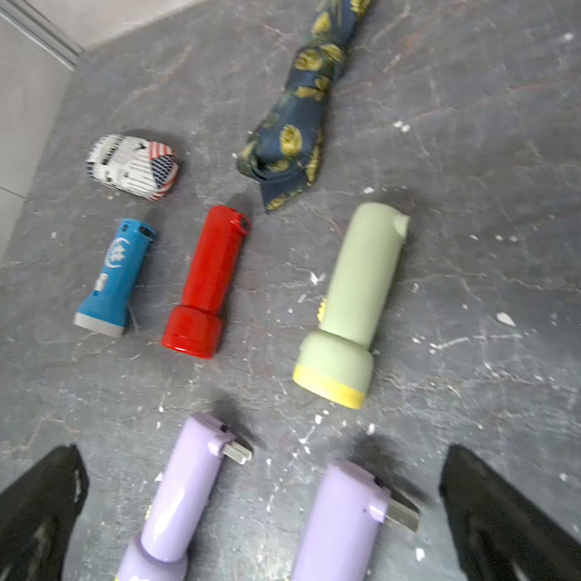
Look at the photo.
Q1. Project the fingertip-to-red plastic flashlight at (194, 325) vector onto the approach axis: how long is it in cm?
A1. 17.6 centimetres

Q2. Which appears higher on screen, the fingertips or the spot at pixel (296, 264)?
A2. the spot at pixel (296, 264)

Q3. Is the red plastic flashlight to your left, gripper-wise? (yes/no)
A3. yes

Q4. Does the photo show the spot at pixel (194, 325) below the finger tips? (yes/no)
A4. no

